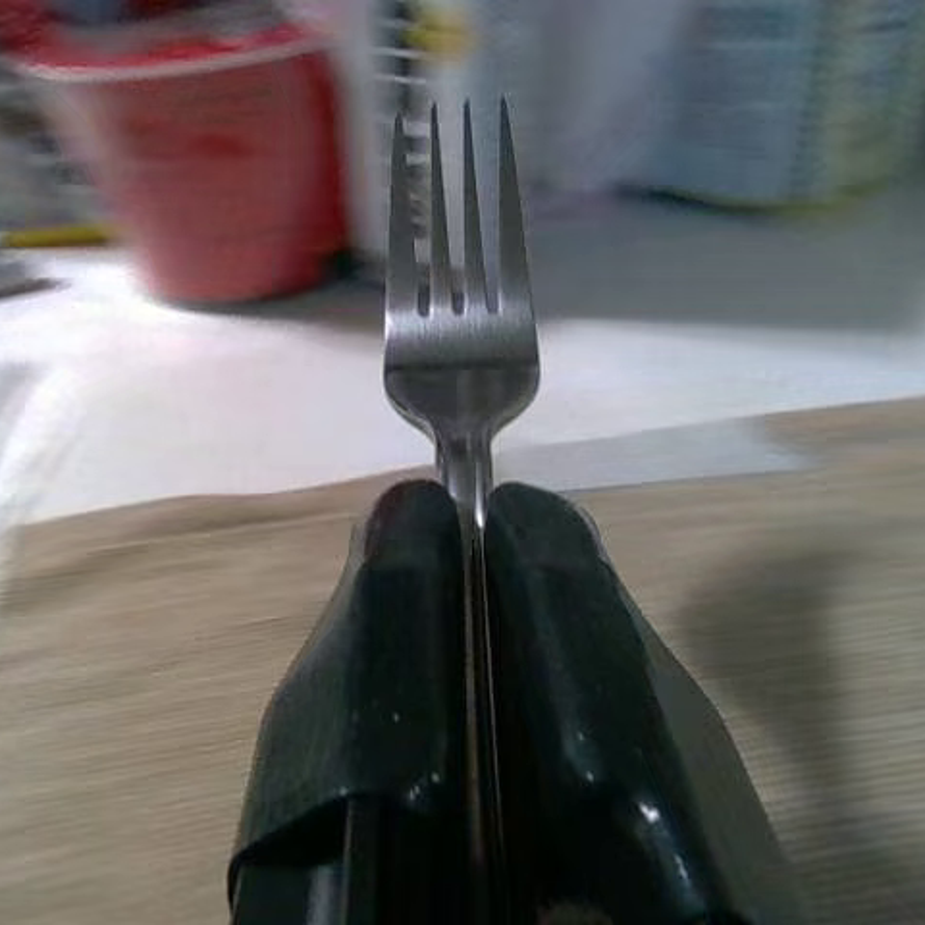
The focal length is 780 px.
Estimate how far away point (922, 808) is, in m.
0.114
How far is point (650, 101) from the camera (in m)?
0.263
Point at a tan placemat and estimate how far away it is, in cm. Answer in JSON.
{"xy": [833, 598], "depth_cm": 14.4}
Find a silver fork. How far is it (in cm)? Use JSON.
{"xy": [461, 376], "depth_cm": 12.5}
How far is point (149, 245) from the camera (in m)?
0.268
